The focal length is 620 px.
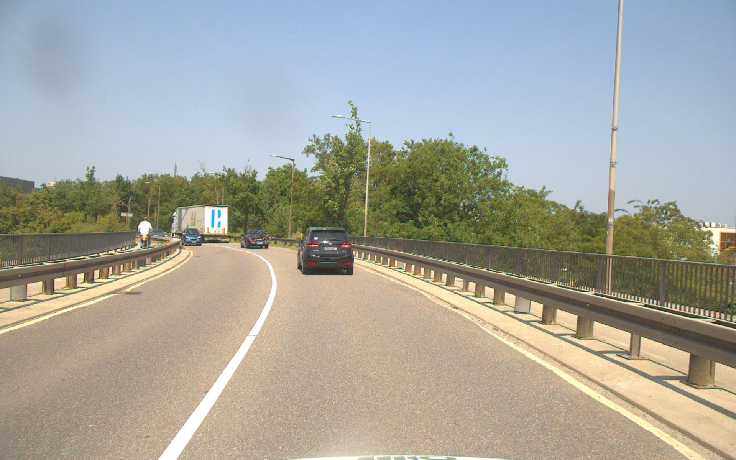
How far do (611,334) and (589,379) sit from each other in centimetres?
275

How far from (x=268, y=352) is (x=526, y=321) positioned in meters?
4.52

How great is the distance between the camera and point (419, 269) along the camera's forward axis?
66.8 feet

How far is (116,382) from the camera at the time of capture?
6.24m

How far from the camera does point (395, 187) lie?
48384 mm

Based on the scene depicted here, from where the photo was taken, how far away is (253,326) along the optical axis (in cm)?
980

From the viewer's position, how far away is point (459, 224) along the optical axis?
42.5m

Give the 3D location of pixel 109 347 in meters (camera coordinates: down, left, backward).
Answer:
(1.48, 3.37, -7.89)

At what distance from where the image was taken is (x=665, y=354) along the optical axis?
24.4ft

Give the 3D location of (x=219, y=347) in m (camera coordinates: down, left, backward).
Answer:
(1.48, 1.99, -7.97)

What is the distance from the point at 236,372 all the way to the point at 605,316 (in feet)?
14.1

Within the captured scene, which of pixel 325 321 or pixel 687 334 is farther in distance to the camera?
pixel 325 321

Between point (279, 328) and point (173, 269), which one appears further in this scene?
point (173, 269)

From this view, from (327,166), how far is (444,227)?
17866 mm

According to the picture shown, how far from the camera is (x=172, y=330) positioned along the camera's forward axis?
30.9 ft

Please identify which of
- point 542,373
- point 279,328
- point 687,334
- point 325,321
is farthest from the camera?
point 325,321

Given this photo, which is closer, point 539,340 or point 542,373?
point 542,373

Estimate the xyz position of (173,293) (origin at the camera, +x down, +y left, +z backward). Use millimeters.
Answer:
(1540, 4818, -14843)

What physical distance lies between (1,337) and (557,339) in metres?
7.69

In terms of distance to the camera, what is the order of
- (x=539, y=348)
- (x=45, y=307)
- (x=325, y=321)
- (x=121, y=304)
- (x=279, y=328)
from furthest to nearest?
(x=121, y=304), (x=45, y=307), (x=325, y=321), (x=279, y=328), (x=539, y=348)

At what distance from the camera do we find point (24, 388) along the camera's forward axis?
19.6 feet

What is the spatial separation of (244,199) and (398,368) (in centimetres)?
6241

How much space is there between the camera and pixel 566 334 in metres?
8.77
